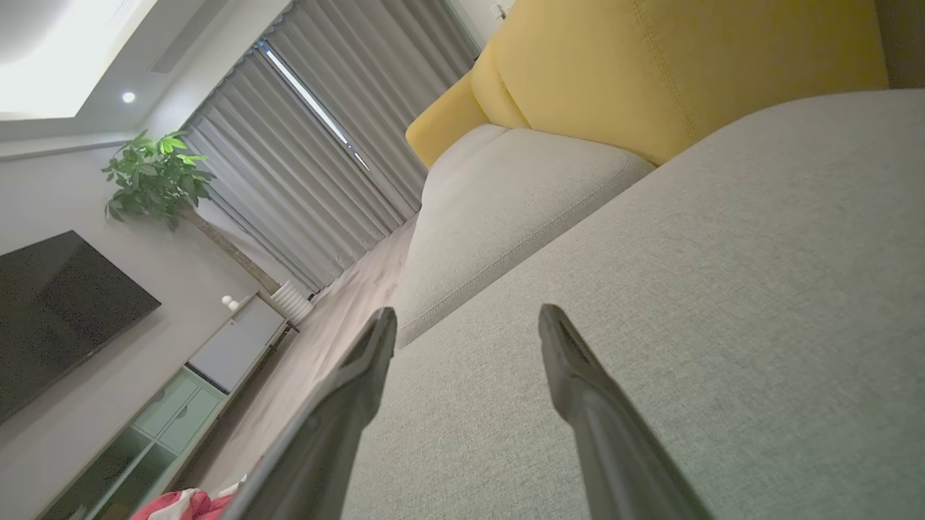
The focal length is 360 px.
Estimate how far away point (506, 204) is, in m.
0.698
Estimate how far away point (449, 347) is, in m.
0.398
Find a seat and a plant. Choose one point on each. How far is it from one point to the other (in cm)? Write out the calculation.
Seat: at (722, 302), depth ~ 22.2 cm
Plant: at (156, 174), depth ~ 265.8 cm
Gap across the image ~ 266.3 cm
Depth gap = 265.8 - 22.2 = 243.6 cm
Total distance = sqrt(gap across the image**2 + depth gap**2) = sqrt(266.3**2 + 243.6**2) = 360.9 cm
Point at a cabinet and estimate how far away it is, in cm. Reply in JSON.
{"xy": [144, 441], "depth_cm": 173.8}
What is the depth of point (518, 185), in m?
0.737
